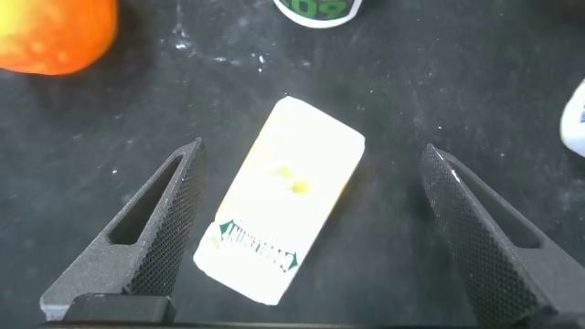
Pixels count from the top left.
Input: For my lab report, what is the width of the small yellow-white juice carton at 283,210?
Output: Probably around 4.1 cm.
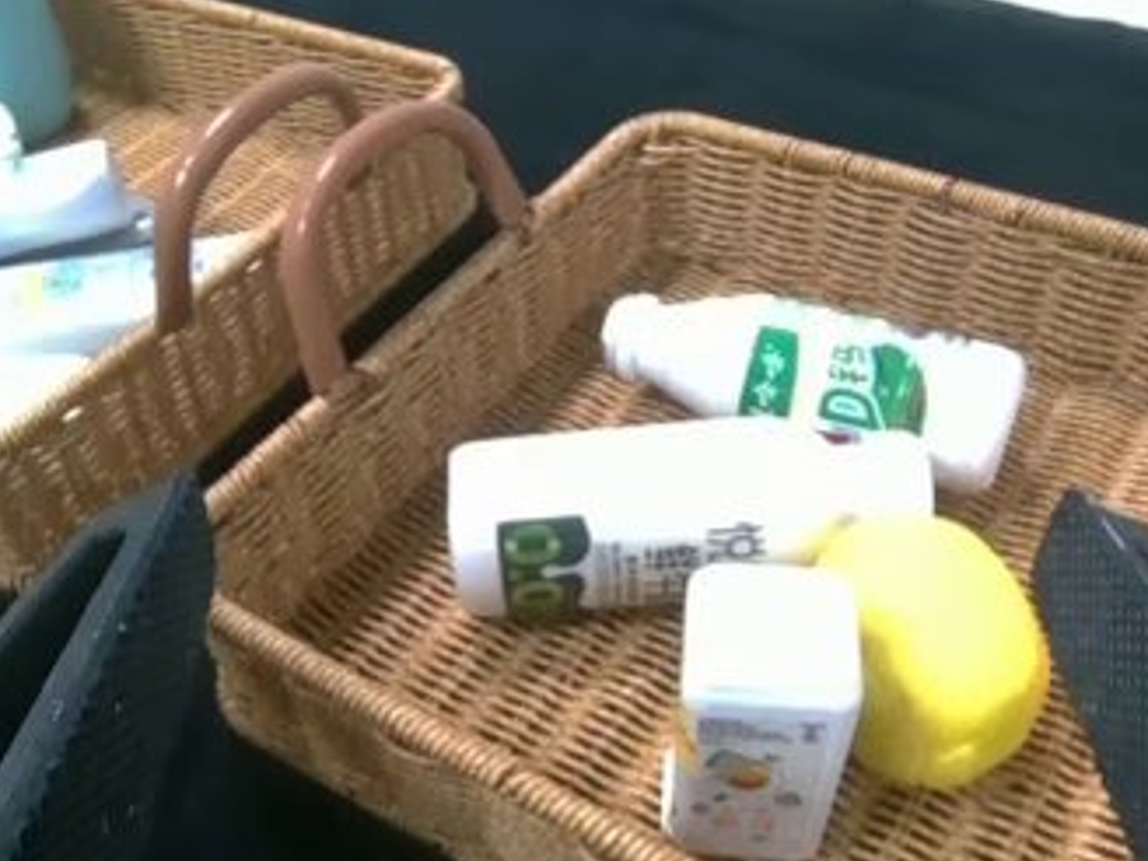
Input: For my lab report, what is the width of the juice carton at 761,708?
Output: Probably around 4.1 cm.
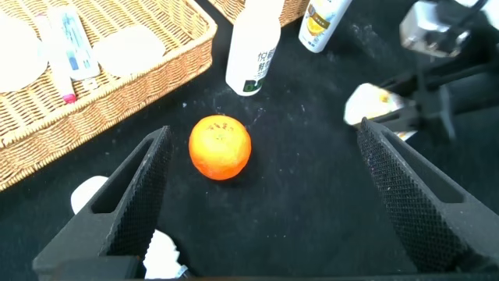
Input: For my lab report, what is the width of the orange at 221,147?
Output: Probably around 6.9 cm.
